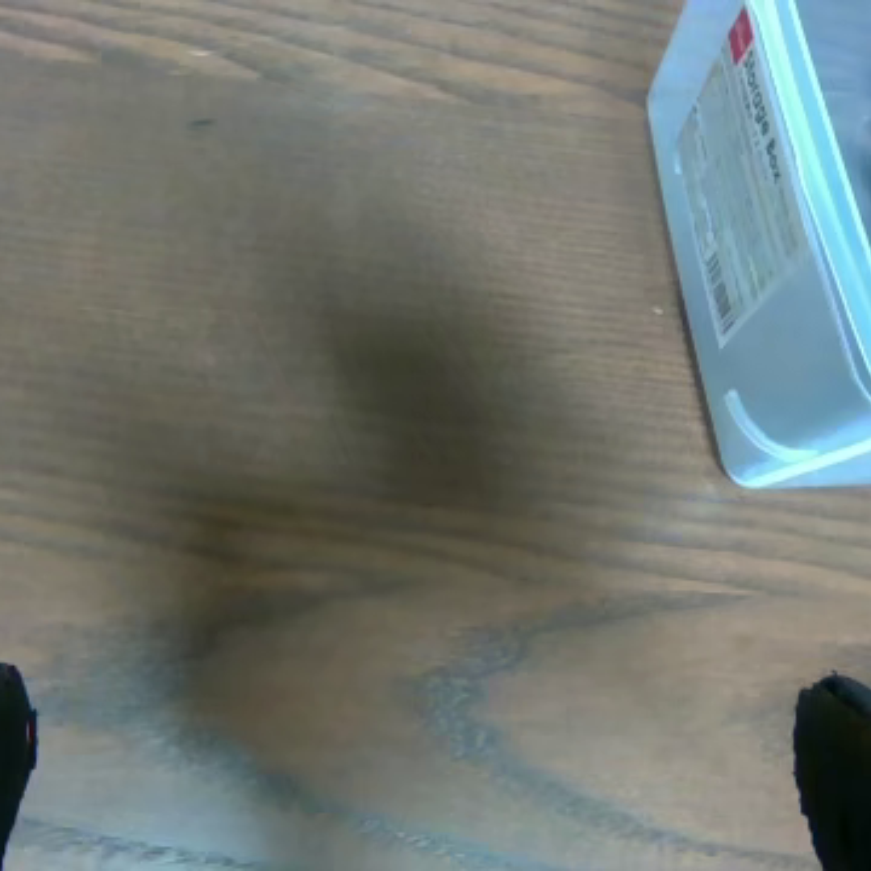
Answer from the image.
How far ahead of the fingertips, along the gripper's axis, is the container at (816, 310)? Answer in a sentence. The forward distance from the fingertips along the gripper's pointing direction to the container at (816, 310) is 0.111m.
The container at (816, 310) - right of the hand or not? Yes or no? Yes
